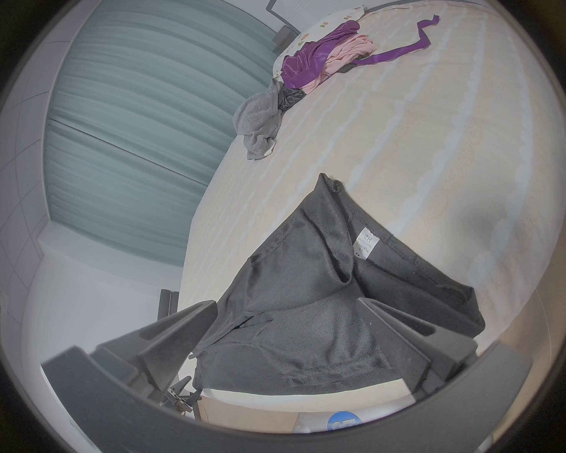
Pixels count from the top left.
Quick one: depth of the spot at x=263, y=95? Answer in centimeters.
38.6
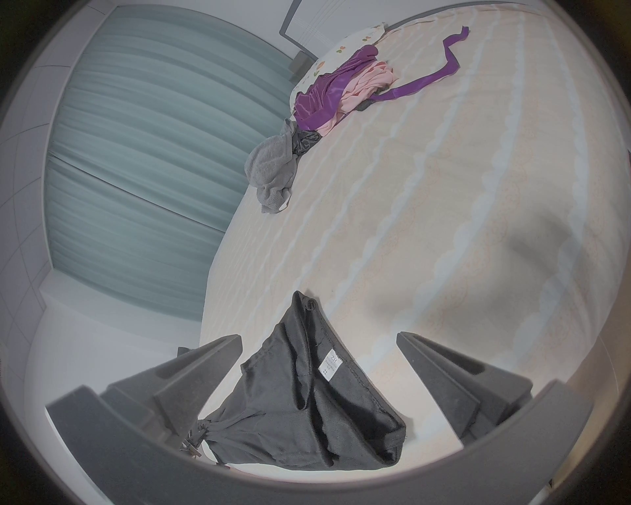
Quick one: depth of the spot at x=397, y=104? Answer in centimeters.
20.9
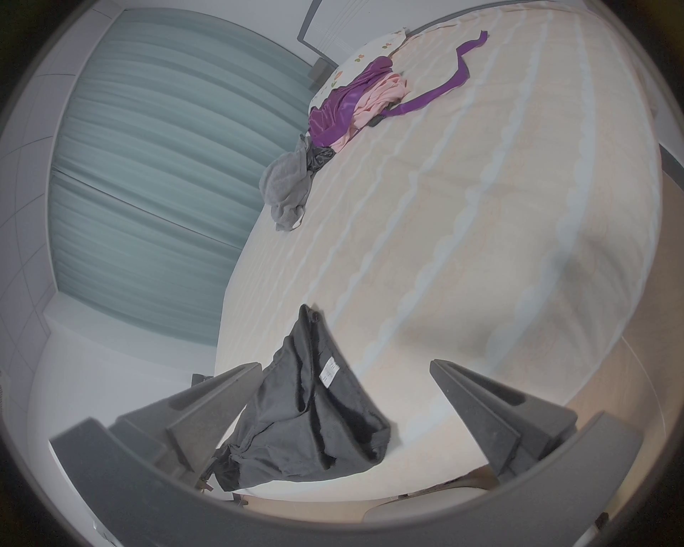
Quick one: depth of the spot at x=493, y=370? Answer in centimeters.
8.8
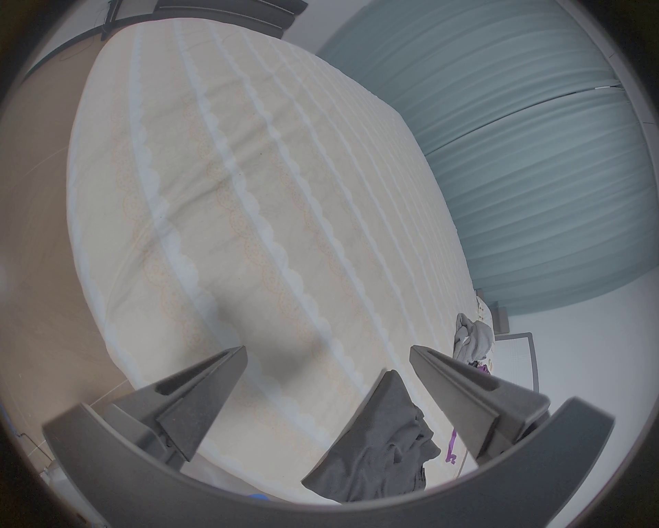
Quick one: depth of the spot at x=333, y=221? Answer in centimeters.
22.5
